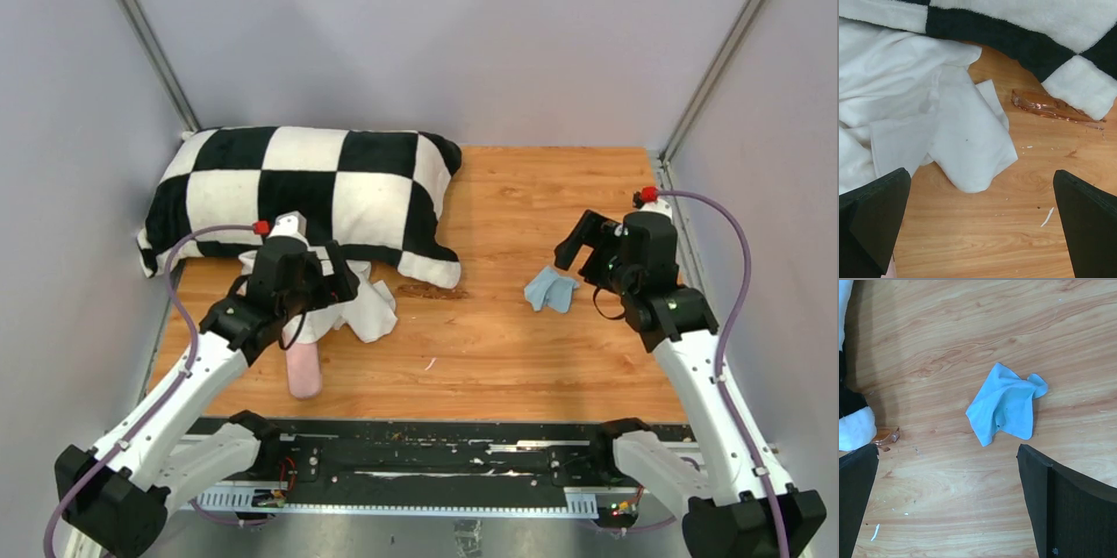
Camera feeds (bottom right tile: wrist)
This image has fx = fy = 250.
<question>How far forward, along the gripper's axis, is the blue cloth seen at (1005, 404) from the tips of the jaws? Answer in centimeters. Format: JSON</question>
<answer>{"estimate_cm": 16}</answer>
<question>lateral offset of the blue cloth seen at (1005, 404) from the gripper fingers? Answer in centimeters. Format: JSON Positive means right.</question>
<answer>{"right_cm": 7}</answer>
